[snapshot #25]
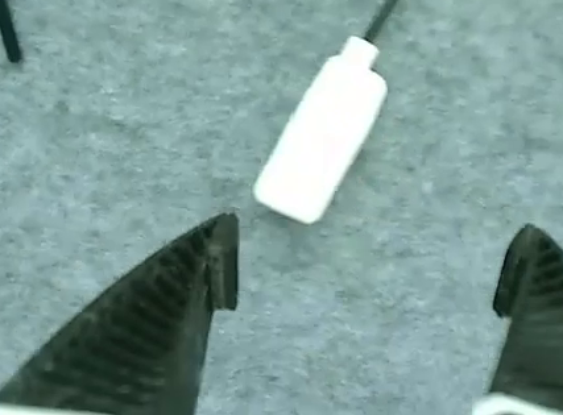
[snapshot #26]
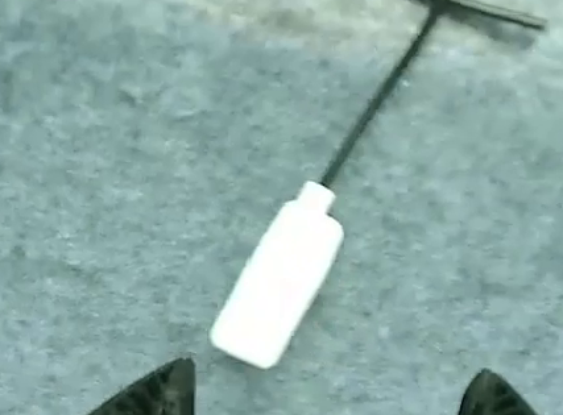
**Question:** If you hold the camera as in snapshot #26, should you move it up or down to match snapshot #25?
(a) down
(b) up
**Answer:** a

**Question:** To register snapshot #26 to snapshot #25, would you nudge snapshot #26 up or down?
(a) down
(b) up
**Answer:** b

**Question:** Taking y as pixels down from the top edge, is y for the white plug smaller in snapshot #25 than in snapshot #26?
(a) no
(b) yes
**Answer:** b

